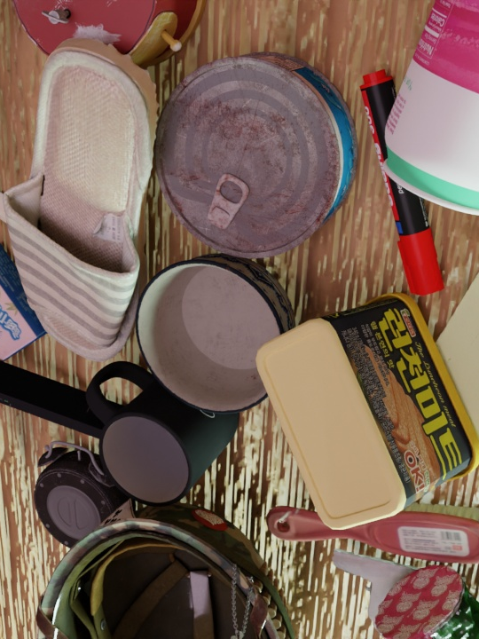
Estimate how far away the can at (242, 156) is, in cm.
54.4
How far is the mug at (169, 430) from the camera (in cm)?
63.1
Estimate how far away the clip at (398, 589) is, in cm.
63.5
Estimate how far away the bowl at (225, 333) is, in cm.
59.2
